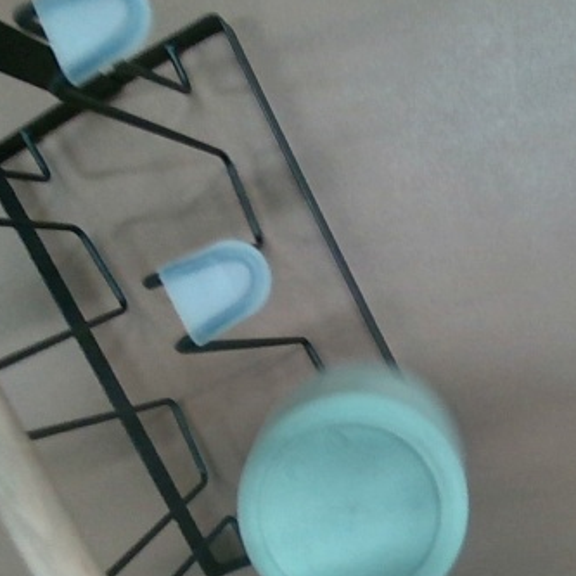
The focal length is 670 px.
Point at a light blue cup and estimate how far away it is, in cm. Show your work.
Pixel: (353, 483)
Opposite edges: (239, 493), (467, 493)
Size in pixels = 467 − 239 = 228 px
True size ≈ 6.9 cm
Depth = focal length × true size / size in pixels = 670 × 6.9 / 228 = 20.3 cm
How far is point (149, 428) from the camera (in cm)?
33.1
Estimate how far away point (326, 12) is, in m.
0.29
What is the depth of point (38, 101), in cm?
30.7
